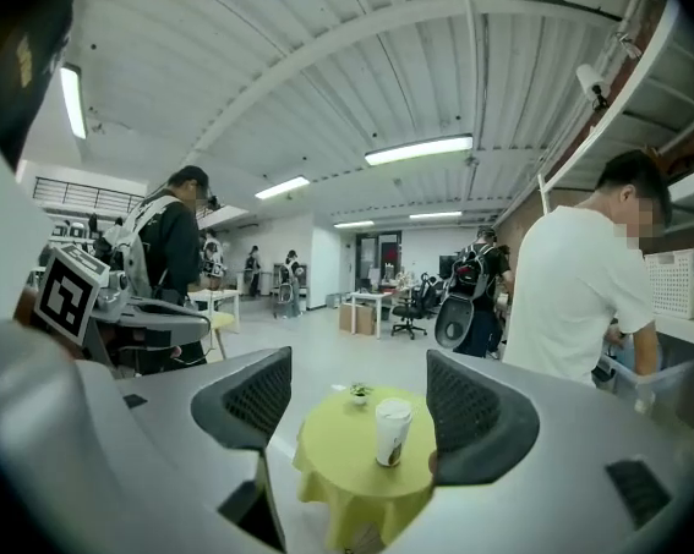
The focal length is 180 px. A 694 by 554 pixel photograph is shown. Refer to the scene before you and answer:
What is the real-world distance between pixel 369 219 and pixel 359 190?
132.2 centimetres

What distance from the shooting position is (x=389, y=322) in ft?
13.130

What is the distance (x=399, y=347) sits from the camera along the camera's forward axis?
268.2 centimetres

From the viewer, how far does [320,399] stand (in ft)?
5.152

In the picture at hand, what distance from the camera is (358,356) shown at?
8.076 ft

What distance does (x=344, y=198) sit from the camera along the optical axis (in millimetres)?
4052

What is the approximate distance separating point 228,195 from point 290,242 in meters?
2.010

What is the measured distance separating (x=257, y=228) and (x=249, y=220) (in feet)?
1.216

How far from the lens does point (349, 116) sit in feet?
5.319

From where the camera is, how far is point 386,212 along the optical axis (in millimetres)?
4505

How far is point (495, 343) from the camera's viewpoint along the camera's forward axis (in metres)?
1.875

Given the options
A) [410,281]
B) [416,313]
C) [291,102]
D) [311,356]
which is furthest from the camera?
[410,281]

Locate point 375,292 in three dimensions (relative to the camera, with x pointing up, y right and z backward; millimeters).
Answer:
(-298, 519, -3403)

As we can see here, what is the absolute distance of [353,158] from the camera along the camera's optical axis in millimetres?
2454

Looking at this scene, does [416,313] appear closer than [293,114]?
No

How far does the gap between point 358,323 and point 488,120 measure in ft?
11.656

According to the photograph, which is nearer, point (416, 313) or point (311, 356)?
point (311, 356)

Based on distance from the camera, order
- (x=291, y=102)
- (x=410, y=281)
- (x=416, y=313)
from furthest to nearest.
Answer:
(x=410, y=281) → (x=416, y=313) → (x=291, y=102)

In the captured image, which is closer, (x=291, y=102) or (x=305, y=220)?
(x=291, y=102)

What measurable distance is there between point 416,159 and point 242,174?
295.8 centimetres

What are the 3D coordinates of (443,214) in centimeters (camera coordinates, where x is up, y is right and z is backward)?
(135.5, 212.2, -361.0)

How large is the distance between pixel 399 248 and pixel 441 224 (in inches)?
54.29

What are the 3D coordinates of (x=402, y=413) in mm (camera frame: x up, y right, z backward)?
(-317, 121, -366)
